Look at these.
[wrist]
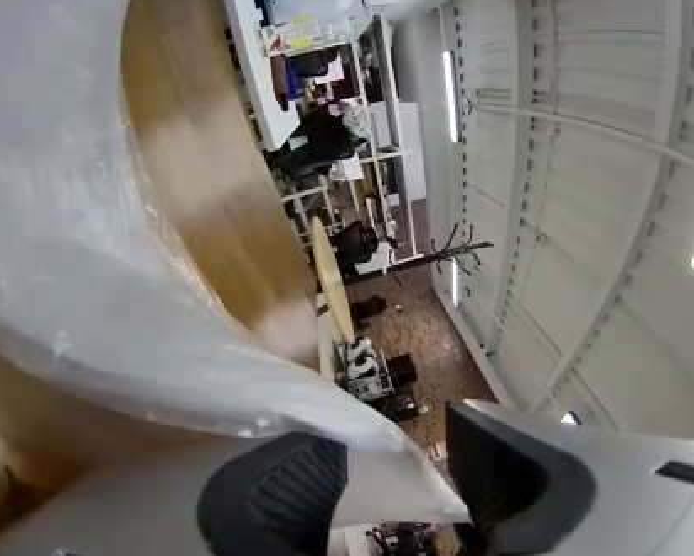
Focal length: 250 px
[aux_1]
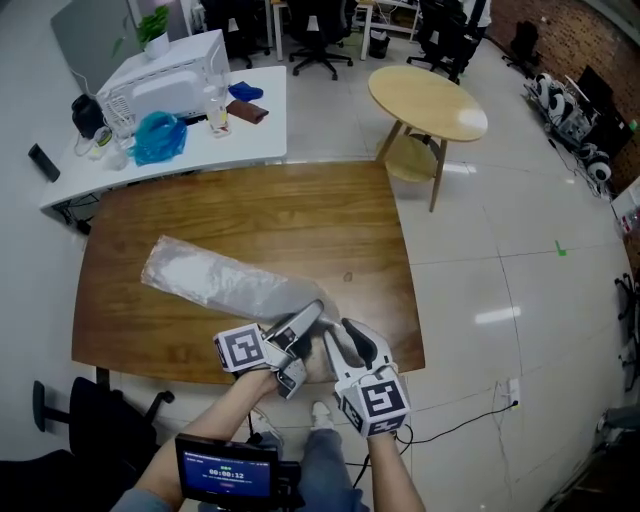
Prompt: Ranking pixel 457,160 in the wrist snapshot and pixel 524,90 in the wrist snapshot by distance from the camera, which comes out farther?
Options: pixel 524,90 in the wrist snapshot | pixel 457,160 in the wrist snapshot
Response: pixel 457,160 in the wrist snapshot

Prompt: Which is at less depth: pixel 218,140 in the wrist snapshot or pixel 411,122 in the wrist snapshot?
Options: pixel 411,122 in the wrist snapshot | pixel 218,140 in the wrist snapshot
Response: pixel 218,140 in the wrist snapshot

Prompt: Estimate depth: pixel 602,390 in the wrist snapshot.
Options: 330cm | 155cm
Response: 155cm

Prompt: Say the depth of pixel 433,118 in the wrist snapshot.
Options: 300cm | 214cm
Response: 300cm

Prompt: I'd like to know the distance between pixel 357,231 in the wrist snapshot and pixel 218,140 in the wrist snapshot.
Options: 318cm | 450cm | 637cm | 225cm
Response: 225cm

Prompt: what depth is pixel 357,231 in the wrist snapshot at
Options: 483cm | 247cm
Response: 247cm

